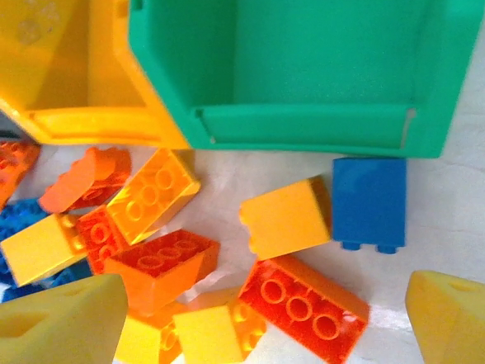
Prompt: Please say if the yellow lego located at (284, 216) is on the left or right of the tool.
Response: Right

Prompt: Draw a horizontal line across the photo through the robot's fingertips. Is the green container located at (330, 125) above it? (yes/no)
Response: Yes

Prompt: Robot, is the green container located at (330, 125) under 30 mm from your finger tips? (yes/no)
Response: No

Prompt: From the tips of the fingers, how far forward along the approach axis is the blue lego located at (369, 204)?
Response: Approximately 5.4 cm

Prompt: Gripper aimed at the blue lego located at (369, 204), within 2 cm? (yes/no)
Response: No

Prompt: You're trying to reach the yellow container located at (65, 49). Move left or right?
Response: Left

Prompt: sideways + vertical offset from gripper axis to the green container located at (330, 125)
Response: Right: 2.8 cm, up: 2.7 cm

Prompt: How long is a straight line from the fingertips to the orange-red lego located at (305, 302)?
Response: Approximately 8.4 cm

